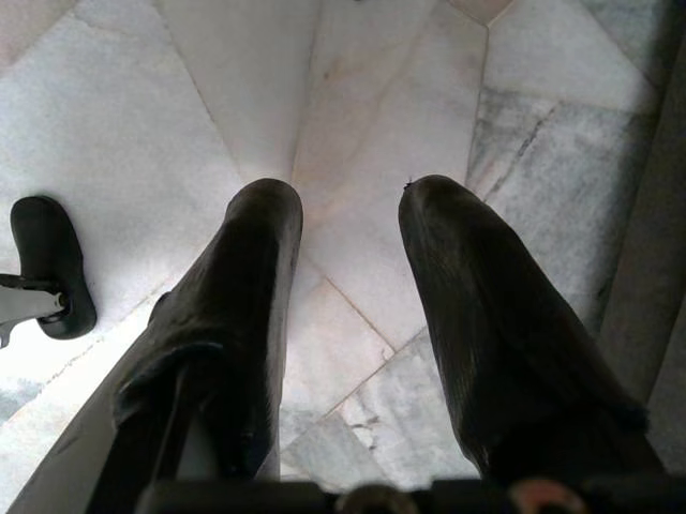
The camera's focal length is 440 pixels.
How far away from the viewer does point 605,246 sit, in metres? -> About 0.651 metres.
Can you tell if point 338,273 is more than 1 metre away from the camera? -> no
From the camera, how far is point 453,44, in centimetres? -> Estimated at 59.7 centimetres.
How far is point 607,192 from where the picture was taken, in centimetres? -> About 64.0 centimetres from the camera.
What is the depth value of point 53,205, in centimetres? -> Roughly 56.2 centimetres.
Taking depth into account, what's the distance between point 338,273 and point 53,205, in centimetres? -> My estimate is 38.8 centimetres.
